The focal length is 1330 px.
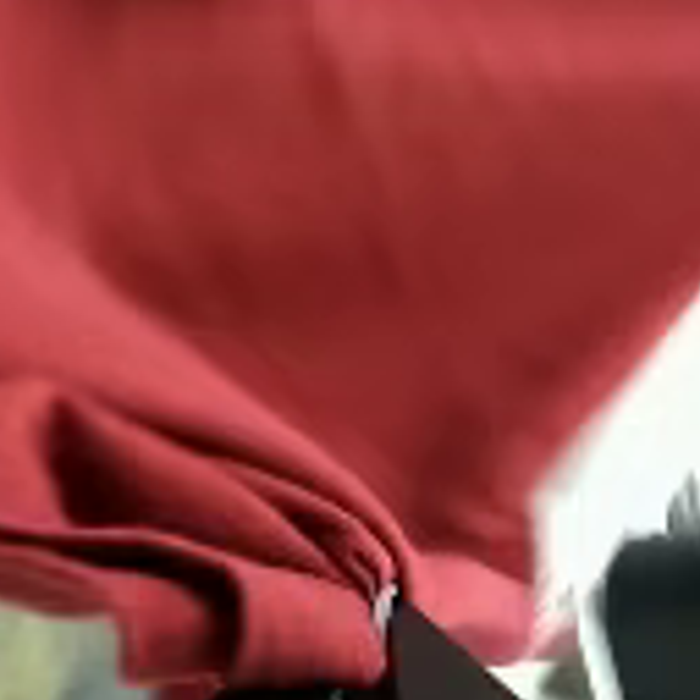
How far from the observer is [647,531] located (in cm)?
79.9

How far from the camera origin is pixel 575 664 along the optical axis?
73.9cm

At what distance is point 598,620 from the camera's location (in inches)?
29.89

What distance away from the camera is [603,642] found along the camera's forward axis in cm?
76.1

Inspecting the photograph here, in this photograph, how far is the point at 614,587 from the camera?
768mm

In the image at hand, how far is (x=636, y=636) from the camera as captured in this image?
0.756 meters

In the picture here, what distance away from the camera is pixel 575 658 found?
2.427 feet
